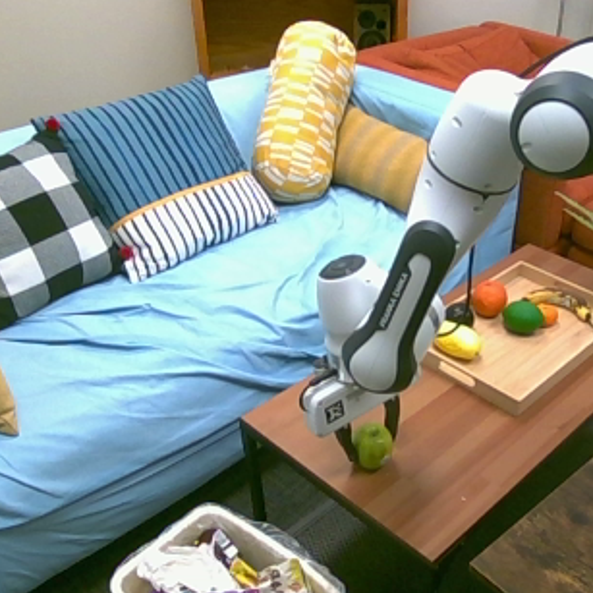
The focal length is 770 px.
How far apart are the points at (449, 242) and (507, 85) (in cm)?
18.1
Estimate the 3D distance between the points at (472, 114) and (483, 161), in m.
0.051
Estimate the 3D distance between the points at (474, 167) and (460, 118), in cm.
5.4
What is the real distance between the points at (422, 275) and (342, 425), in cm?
35.4
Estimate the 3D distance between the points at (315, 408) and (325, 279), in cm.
19.7
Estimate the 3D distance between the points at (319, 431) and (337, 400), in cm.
5.2
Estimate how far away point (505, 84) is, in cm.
81.7
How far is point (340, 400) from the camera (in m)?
1.139
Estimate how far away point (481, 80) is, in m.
0.827
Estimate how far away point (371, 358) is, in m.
0.966
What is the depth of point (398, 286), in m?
0.919
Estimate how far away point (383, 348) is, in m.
0.957
